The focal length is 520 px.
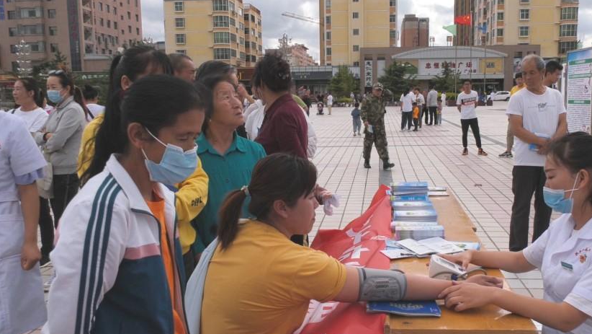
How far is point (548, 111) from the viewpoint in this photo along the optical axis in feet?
14.0

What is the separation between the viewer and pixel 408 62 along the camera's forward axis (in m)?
57.4

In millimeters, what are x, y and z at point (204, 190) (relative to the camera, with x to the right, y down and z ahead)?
(-407, 104, 2347)

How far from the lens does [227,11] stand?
69.8m

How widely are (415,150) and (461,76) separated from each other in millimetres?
47752

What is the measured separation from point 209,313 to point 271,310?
0.23 m

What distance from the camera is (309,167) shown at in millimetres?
1822

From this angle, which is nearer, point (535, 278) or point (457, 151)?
point (535, 278)

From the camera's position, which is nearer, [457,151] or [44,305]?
[44,305]

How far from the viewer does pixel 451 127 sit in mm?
20248

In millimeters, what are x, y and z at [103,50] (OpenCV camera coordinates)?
(-24830, -14994, 68581)

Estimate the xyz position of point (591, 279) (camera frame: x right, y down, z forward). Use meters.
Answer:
(1.03, 0.39, 1.73)

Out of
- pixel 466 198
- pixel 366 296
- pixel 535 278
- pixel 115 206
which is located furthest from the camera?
pixel 466 198

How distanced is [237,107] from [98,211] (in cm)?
152

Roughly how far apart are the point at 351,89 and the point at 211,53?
24573 millimetres

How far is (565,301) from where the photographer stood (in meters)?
1.77

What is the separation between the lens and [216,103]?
2745 mm

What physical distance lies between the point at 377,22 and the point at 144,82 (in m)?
74.9

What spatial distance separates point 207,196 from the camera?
2567mm

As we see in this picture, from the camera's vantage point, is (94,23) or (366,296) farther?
(94,23)

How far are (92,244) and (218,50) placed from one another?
7101 centimetres

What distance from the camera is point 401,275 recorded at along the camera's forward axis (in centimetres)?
188

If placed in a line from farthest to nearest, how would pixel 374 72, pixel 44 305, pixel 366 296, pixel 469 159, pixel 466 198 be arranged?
1. pixel 374 72
2. pixel 469 159
3. pixel 466 198
4. pixel 44 305
5. pixel 366 296
